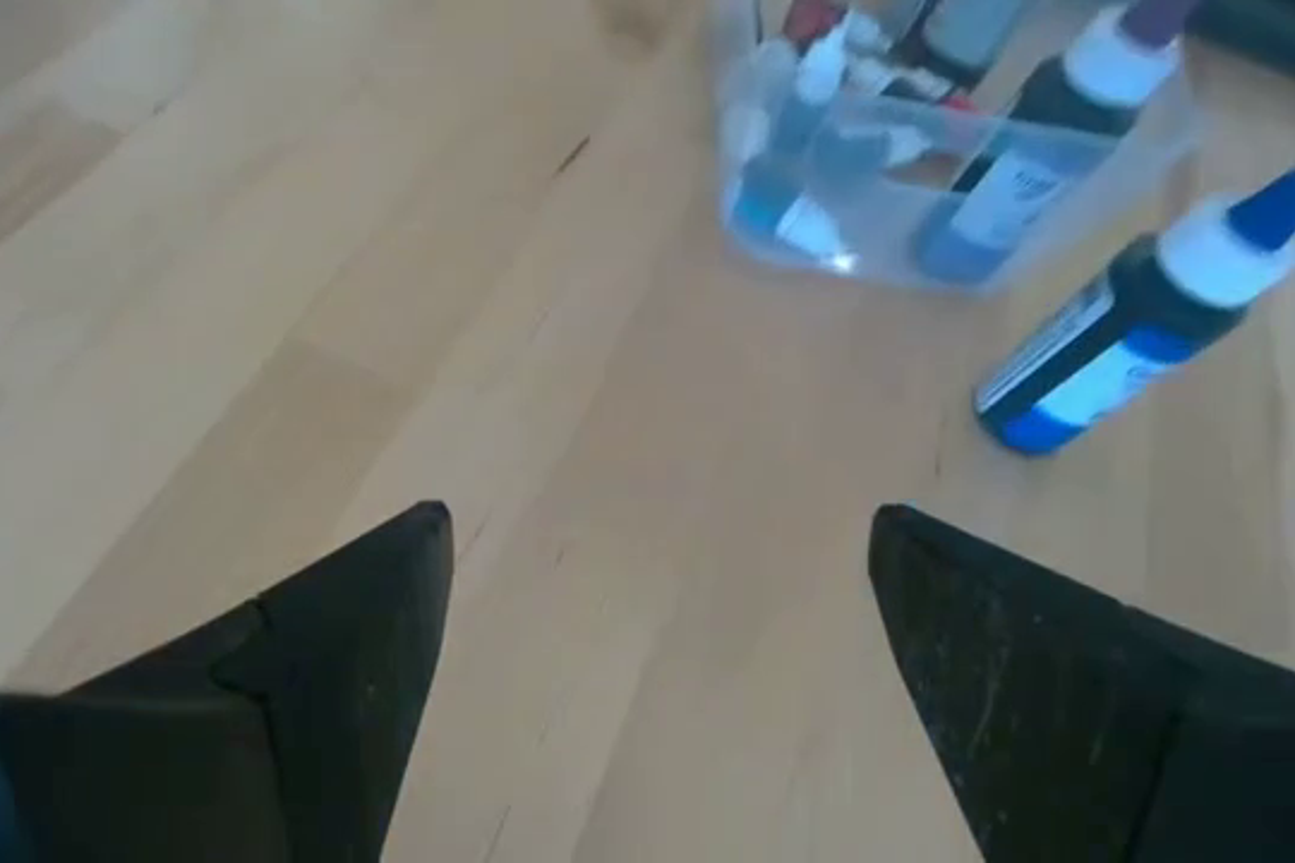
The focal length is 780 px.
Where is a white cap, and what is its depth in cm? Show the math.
Location: (1221, 272)
Edges: (1187, 213), (1265, 291)
Span in pixels = √((1265 − 1187)² + (291 − 213)²) = 110 px
True span ≈ 2.7 cm
Depth = focal length × true span ÷ span in pixels = 780 × 2.7 ÷ 110 = 19.1 cm
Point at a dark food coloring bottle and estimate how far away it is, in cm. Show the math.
Location: (1173, 291)
Edges: (1137, 243), (1209, 344)
Span in pixels = √((1209 − 1137)² + (344 − 243)²) = 124 px
True span ≈ 3.3 cm
Depth = focal length × true span ÷ span in pixels = 780 × 3.3 ÷ 124 = 20.8 cm
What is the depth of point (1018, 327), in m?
0.297
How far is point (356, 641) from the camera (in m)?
0.078
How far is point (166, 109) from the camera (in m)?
0.282
